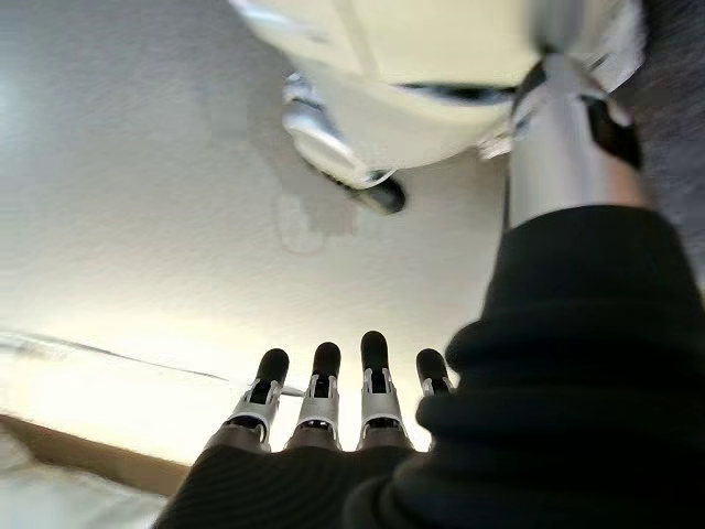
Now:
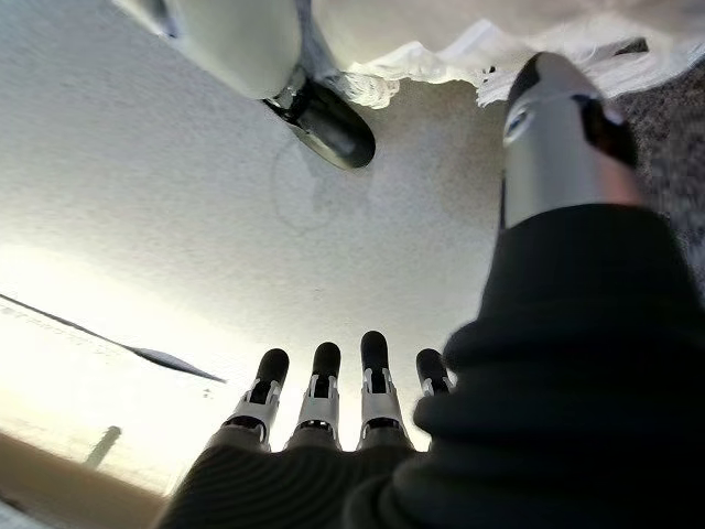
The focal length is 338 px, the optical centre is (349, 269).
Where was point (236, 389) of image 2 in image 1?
hidden
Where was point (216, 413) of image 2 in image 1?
hidden
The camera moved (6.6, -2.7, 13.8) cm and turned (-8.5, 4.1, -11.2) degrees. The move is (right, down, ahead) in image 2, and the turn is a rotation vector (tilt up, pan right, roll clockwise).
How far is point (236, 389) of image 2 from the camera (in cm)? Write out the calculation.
Same point in image 1: hidden, so can't triangulate
Depth by eye: about 55.7 cm
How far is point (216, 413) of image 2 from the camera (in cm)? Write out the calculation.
Same point in image 1: hidden, so can't triangulate
Depth by eye: about 57.2 cm
